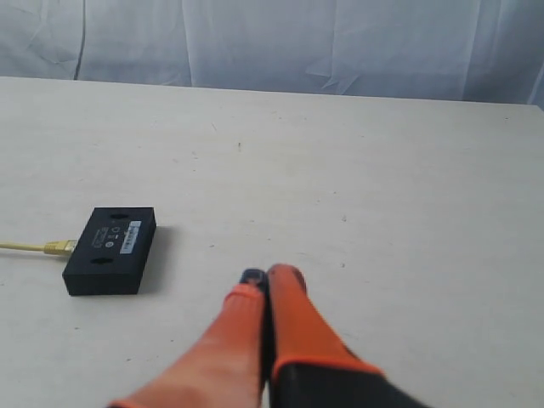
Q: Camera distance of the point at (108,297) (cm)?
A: Approximately 32.5cm.
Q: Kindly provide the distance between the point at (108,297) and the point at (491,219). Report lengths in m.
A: I get 0.359m.
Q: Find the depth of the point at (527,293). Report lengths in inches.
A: Somewhere near 13.4in.
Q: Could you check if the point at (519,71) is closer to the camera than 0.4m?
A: No.
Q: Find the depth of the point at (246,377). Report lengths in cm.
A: About 6.6cm.
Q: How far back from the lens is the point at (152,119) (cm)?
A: The point at (152,119) sits about 58.2cm away.
